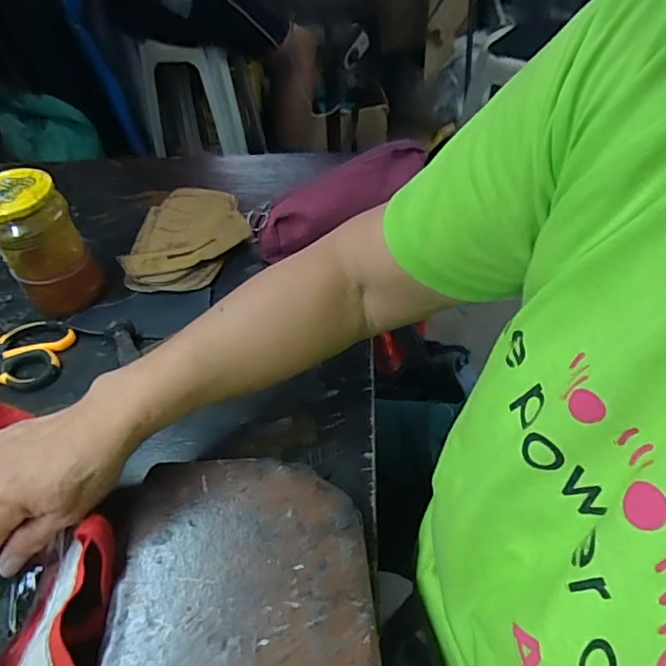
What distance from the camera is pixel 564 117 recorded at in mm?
231

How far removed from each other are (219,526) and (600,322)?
0.915ft

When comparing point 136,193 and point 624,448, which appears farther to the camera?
point 136,193

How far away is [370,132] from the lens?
70.79 inches

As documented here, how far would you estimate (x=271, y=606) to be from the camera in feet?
1.08

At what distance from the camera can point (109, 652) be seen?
31.4 cm

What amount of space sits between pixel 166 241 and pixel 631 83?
496mm

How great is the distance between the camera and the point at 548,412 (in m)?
0.24

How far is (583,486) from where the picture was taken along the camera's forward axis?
0.24 m

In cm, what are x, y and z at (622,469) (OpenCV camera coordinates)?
(12.2, 5.8, 22.3)

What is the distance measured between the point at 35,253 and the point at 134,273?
0.310 feet

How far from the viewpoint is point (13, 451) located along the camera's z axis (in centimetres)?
33.7

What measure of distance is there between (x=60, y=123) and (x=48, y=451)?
69.17 inches

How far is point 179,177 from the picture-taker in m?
0.70

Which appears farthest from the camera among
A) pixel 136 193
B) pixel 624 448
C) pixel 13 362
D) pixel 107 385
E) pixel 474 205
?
pixel 136 193

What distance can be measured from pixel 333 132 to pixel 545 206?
62.35 inches

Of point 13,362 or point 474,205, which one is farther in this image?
point 13,362

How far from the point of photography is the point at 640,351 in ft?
0.66

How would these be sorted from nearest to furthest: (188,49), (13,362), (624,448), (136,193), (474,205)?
(624,448) → (474,205) → (13,362) → (136,193) → (188,49)

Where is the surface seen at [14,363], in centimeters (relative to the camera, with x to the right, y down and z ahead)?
(-30.6, 3.0, 49.4)

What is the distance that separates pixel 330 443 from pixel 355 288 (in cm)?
13.1

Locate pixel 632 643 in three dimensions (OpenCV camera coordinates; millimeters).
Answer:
(111, 116, 192)

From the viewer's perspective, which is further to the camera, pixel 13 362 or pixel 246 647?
pixel 13 362
